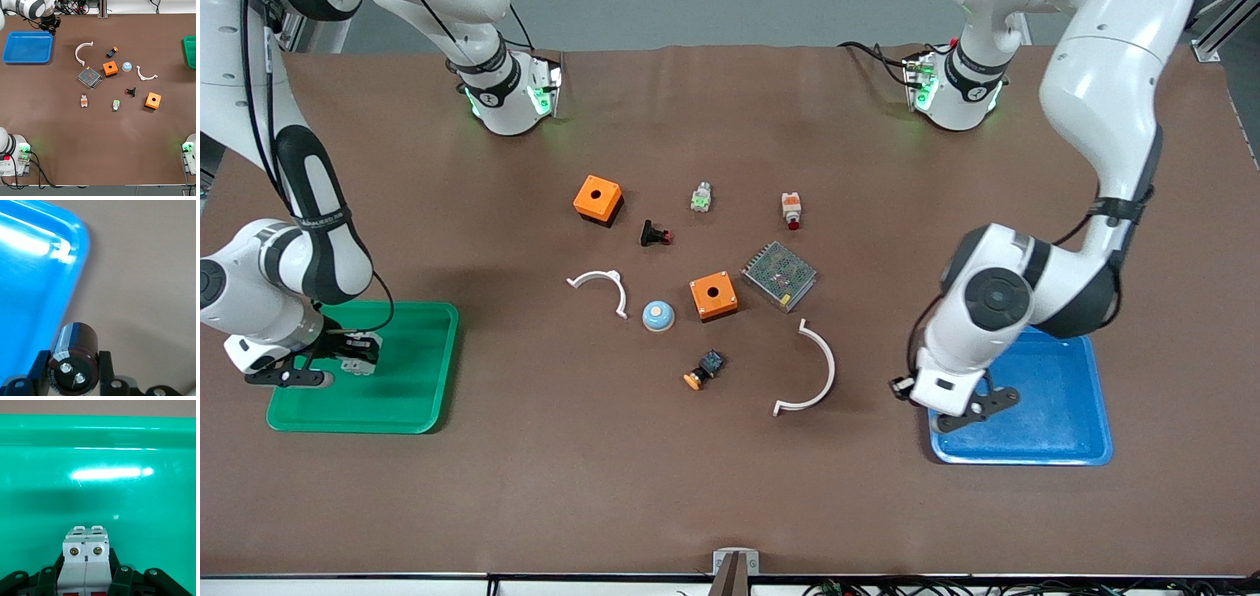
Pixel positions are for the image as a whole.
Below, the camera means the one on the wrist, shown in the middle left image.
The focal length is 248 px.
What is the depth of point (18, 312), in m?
0.303
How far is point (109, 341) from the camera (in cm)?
30.0
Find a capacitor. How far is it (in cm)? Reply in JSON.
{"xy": [74, 359], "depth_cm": 13.5}
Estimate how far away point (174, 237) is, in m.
0.292
